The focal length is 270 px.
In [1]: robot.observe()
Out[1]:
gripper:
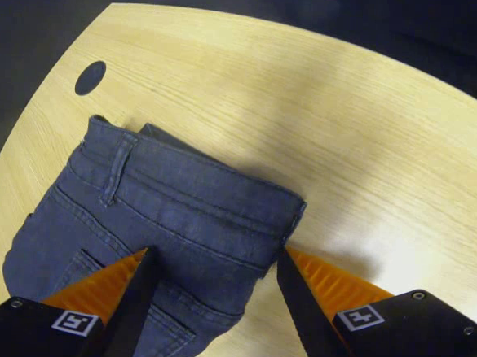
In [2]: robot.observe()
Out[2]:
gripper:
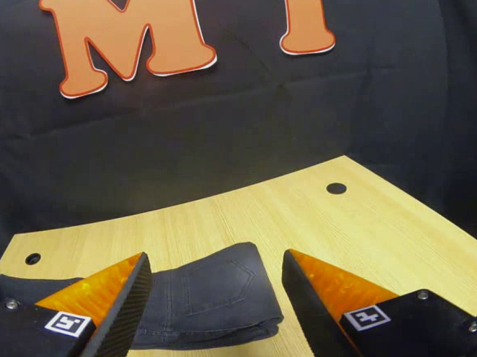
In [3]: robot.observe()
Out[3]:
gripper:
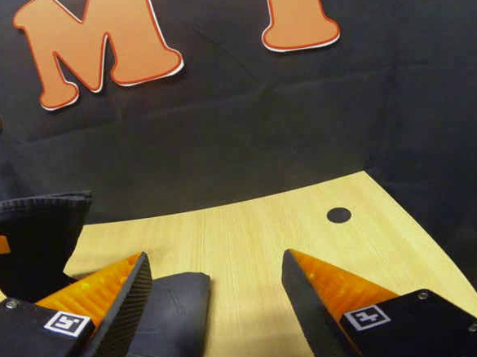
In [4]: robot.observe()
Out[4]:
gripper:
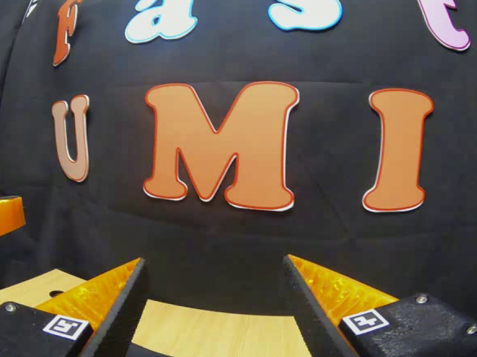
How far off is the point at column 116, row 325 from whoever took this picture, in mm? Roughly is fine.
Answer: 85 mm.
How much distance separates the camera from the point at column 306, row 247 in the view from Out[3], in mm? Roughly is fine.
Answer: 485 mm.
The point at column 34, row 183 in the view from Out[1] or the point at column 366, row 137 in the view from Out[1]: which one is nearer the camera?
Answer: The point at column 366, row 137 in the view from Out[1].
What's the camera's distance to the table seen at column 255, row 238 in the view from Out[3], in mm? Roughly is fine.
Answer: 533 mm.
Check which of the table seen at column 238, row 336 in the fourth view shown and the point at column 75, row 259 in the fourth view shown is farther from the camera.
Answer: The point at column 75, row 259 in the fourth view shown.
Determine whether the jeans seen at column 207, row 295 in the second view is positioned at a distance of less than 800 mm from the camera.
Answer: Yes.
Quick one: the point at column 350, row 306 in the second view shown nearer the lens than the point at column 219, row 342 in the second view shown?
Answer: Yes.
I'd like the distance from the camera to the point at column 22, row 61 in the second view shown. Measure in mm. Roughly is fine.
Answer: 389 mm.
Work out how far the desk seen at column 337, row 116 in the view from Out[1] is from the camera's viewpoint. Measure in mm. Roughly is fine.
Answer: 179 mm.
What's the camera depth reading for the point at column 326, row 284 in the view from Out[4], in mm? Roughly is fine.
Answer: 118 mm.
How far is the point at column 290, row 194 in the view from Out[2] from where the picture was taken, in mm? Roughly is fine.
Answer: 682 mm.
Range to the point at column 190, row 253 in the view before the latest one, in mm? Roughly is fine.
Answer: 522 mm.
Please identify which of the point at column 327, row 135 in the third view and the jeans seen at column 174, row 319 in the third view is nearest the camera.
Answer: The jeans seen at column 174, row 319 in the third view.
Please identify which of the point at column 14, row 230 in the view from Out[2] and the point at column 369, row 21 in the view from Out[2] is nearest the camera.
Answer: The point at column 369, row 21 in the view from Out[2].
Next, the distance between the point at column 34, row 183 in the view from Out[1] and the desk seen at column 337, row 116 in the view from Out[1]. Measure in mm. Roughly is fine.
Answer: 349 mm.
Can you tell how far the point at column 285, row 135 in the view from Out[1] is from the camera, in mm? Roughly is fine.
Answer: 187 mm.
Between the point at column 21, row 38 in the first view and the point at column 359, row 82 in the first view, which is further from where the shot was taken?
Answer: The point at column 21, row 38 in the first view.
